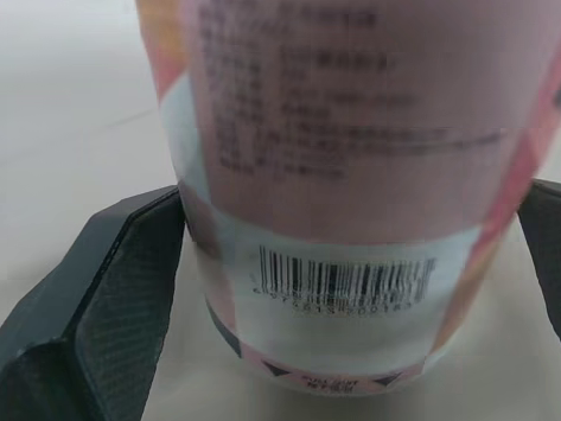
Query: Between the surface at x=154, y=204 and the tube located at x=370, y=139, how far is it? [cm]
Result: ~4cm.
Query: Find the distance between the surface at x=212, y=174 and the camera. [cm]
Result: ~6cm.
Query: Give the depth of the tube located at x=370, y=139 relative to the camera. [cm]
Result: ~5cm.
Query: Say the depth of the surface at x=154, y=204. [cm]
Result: ~8cm.
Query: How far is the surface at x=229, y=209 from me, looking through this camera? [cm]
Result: ~6cm.
